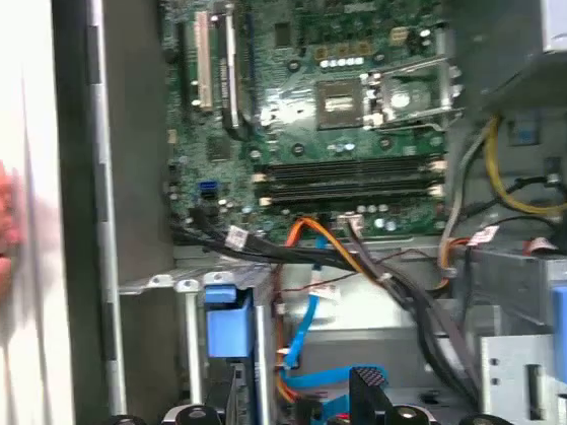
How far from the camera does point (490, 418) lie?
10.5 cm

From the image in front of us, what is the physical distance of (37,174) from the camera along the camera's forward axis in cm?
38.7

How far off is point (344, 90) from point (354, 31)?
0.053 meters

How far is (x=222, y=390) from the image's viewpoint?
131 millimetres

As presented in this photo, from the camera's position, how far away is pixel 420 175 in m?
0.352

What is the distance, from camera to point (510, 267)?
0.232 metres

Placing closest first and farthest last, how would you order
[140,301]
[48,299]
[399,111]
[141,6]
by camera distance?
[140,301] < [141,6] < [399,111] < [48,299]

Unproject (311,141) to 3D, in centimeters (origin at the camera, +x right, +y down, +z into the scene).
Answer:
(2.5, -6.3, 36.3)

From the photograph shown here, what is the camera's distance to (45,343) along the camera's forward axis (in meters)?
0.380

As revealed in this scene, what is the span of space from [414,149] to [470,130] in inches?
1.87

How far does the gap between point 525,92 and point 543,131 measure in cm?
11.0

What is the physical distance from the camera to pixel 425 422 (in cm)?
10.6

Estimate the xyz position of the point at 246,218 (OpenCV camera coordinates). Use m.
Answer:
(-0.033, 0.006, 0.359)

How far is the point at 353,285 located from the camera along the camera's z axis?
37.5 centimetres

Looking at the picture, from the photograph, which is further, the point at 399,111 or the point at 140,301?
the point at 399,111

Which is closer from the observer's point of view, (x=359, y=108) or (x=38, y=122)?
(x=359, y=108)

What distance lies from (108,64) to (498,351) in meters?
0.261

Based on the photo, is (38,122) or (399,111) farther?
(38,122)

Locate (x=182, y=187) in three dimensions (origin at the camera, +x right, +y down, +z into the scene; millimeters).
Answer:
(-92, -23, 362)

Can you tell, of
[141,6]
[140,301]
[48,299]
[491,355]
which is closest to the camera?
[491,355]

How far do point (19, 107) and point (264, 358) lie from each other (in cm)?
35.3

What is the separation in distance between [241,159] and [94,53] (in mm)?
165

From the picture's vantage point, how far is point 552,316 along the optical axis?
203mm
